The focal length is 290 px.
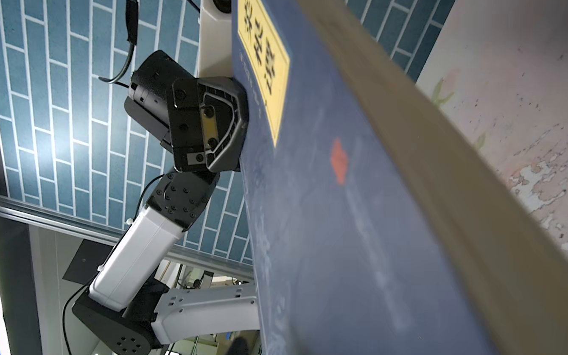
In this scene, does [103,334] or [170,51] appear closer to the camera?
[103,334]

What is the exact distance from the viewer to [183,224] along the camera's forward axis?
12.97 inches

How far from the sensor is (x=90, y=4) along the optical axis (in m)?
0.56

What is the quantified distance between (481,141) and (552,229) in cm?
13.3

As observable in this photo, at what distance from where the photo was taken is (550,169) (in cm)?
24.3

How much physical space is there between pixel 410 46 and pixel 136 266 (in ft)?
1.94

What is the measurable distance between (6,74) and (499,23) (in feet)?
2.89

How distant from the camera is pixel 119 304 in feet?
1.23

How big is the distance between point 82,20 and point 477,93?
690 millimetres

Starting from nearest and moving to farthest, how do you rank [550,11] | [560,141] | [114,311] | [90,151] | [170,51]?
[560,141]
[550,11]
[114,311]
[170,51]
[90,151]

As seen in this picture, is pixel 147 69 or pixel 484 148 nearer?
pixel 147 69

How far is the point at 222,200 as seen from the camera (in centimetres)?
72.8

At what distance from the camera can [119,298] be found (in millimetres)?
372

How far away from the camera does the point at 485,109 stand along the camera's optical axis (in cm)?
34.2

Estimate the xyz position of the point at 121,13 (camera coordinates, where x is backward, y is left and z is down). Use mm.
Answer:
(-565, 305, -288)

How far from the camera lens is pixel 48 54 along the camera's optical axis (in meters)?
0.60

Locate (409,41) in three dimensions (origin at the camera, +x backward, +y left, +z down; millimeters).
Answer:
(-564, -248, -249)
